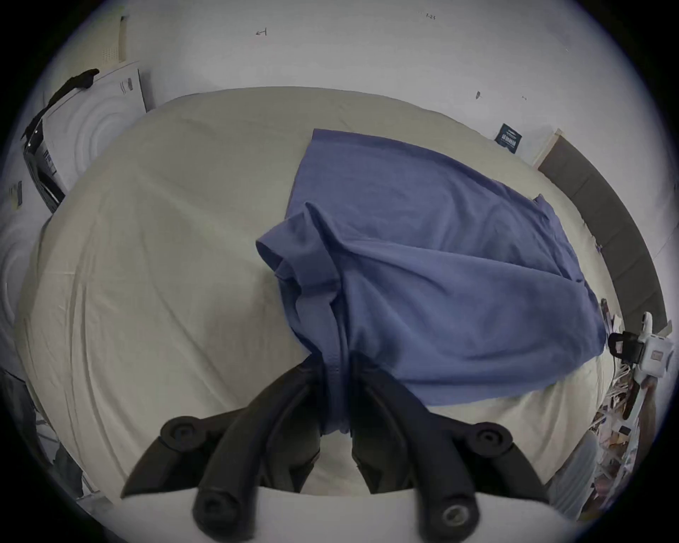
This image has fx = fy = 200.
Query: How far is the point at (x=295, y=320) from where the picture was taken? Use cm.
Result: It's 12.8cm away.
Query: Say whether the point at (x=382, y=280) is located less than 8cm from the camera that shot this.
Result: no
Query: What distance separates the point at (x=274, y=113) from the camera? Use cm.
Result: Maybe 32.2cm.
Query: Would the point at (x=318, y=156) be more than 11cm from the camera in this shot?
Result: yes
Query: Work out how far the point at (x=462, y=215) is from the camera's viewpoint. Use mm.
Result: Close to 208mm.
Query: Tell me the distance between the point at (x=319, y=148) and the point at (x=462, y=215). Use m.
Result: Around 0.203m.
